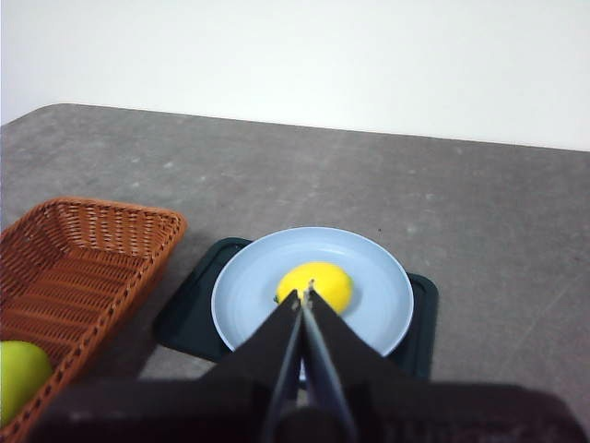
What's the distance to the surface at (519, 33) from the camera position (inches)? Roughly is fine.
About 24 inches.
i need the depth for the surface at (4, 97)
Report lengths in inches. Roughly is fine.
Looks like 39 inches.
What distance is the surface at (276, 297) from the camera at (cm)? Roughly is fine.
It's about 40 centimetres away.
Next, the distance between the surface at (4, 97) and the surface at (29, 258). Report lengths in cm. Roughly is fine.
Roughly 75 centimetres in a straight line.
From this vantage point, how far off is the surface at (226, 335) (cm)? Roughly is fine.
The surface at (226, 335) sits about 38 centimetres away.
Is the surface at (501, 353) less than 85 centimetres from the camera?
yep
